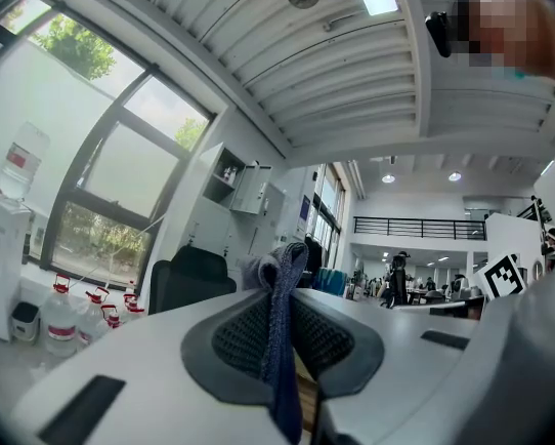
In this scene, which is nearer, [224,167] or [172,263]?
[172,263]

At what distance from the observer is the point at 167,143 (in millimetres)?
1325

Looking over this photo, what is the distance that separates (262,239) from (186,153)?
4.219 feet

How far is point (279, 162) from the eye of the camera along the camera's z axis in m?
2.400

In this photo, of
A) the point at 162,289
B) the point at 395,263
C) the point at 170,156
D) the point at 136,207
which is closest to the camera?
the point at 162,289

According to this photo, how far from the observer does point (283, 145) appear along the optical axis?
2.285 meters

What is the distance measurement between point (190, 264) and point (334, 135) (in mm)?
2326

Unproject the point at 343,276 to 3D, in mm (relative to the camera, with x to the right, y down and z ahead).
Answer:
(1205, 995, 2673)

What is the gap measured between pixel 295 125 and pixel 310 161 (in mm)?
598

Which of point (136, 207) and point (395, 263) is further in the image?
point (395, 263)

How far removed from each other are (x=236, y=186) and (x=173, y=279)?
85.1cm

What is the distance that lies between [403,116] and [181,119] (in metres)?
2.626

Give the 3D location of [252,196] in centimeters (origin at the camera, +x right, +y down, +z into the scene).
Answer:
(-19.5, -20.2, 118.5)

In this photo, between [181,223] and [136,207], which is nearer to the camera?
[181,223]

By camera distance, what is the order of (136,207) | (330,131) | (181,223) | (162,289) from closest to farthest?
(162,289), (181,223), (136,207), (330,131)

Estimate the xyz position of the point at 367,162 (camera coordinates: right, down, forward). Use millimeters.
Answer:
(3587, -2363, 5465)

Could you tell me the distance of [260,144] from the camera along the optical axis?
204.9cm

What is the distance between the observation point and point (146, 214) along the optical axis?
52.59 inches

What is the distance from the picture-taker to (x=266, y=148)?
2155mm

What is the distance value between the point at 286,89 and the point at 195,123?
1177mm

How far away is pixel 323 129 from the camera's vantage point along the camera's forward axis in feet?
6.434

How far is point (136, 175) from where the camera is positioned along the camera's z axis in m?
1.192

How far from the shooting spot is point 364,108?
142.7 cm
